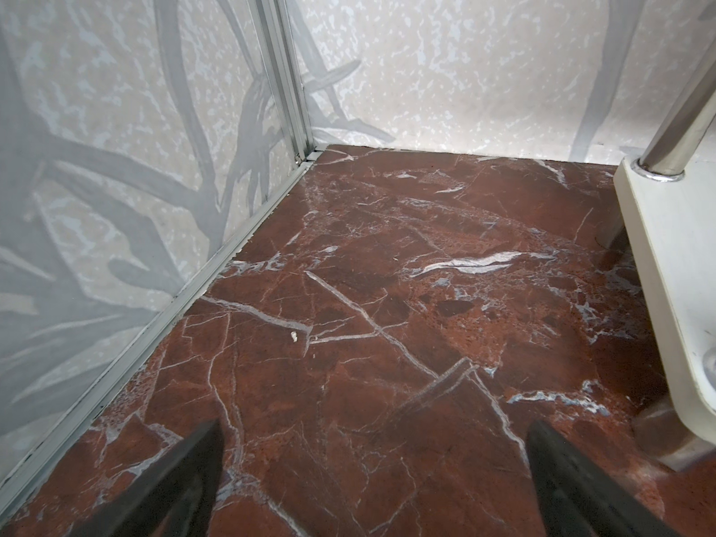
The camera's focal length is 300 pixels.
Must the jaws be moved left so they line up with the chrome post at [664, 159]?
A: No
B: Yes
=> A
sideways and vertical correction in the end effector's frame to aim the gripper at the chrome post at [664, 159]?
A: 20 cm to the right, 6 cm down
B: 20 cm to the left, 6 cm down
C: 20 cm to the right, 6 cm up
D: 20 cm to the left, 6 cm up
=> C
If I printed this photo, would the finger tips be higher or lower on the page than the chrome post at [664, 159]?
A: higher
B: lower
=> B
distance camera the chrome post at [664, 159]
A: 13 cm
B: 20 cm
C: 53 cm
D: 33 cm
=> B
